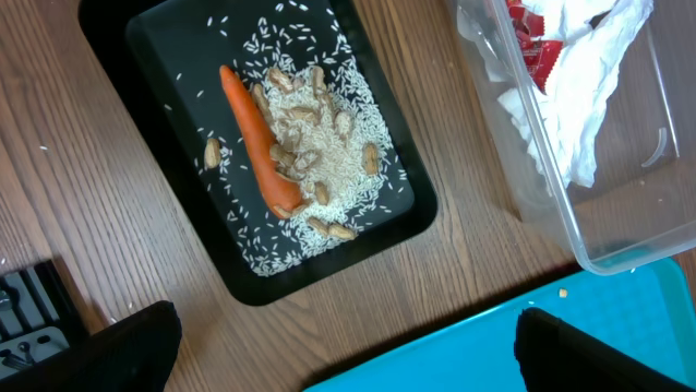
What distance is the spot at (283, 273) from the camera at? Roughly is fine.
Approximately 13 in.

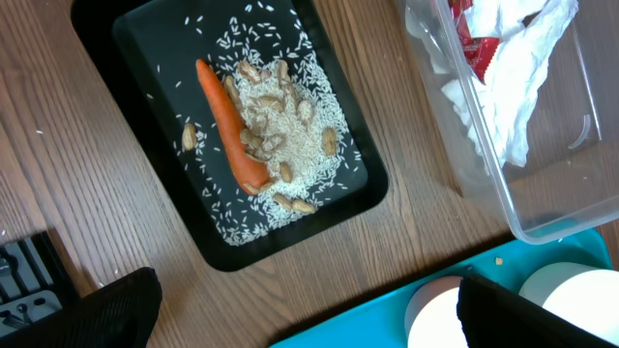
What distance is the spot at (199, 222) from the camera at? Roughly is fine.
Approximately 13 in.

